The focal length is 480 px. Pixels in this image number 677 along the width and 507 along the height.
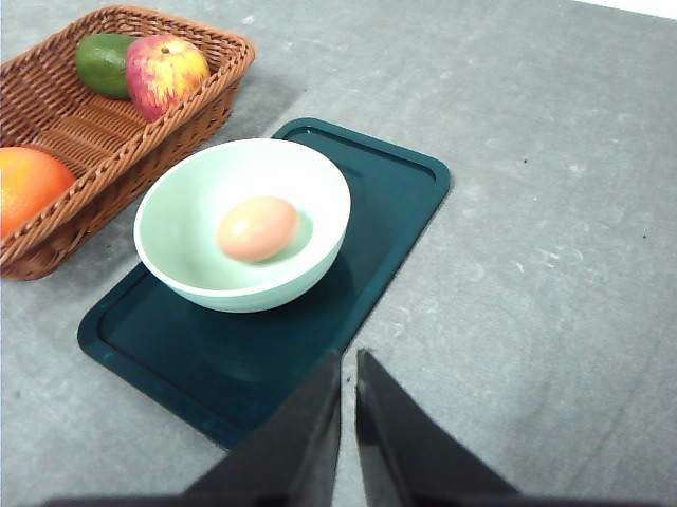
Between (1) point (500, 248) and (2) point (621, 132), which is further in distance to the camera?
(2) point (621, 132)

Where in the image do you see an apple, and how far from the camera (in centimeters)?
[166,72], 39.7 centimeters

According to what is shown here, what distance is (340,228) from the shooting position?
29.2 centimetres

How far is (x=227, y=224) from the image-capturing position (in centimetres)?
33.9

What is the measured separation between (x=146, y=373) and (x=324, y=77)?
0.34 metres

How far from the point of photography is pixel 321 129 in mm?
430

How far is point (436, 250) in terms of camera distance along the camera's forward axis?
350 millimetres

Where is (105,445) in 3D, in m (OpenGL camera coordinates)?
(-0.139, -0.111, -0.276)

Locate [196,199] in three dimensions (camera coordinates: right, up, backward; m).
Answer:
(-0.106, 0.037, -0.337)

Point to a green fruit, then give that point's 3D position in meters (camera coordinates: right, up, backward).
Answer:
(104, 60), at (-0.217, 0.171, -0.428)

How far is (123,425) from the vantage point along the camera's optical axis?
0.28 m

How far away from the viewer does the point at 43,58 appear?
1.399 ft

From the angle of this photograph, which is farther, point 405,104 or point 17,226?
point 405,104

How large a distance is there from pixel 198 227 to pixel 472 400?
0.707 feet

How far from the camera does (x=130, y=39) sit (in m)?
0.43

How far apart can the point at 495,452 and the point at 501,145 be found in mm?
258

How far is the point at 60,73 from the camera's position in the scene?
44.3 cm

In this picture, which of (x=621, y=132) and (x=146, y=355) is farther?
(x=621, y=132)

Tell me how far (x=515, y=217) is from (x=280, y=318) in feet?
0.63
